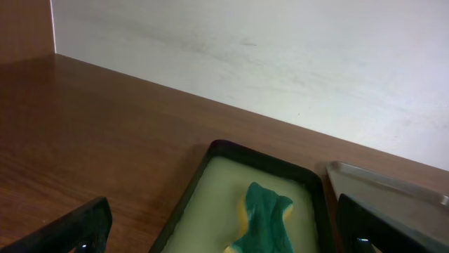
From the camera's perspective on the wrist, up or down to point at the sponge? Answer: down
Must the end effector translate rightward to align with the sponge? Answer: yes
